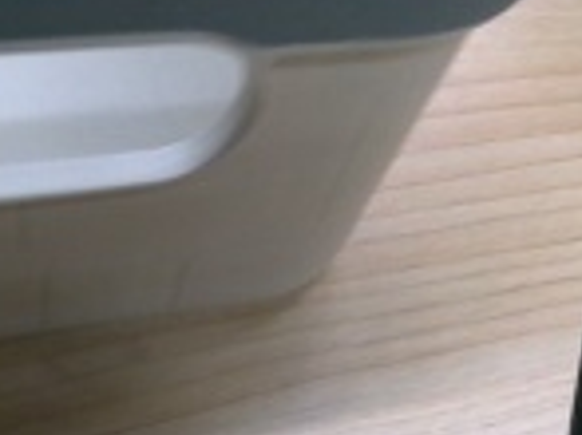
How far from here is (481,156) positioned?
8.90 inches

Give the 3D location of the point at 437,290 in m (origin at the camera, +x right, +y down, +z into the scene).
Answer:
(0.031, 0.016, 0.193)

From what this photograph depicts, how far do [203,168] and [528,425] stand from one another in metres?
0.090

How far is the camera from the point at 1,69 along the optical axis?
0.207m

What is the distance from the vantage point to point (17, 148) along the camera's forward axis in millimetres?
193

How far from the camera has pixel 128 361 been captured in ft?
0.534

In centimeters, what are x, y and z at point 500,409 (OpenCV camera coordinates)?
(4.1, 3.9, 17.7)

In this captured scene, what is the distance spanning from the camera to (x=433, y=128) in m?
0.229

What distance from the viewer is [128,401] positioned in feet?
0.516

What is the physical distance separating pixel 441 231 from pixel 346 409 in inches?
2.20

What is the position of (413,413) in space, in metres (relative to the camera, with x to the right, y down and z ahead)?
(0.023, 0.039, 0.171)

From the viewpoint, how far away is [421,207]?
0.685ft

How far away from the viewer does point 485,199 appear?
216mm

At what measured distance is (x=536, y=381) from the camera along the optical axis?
0.183 meters
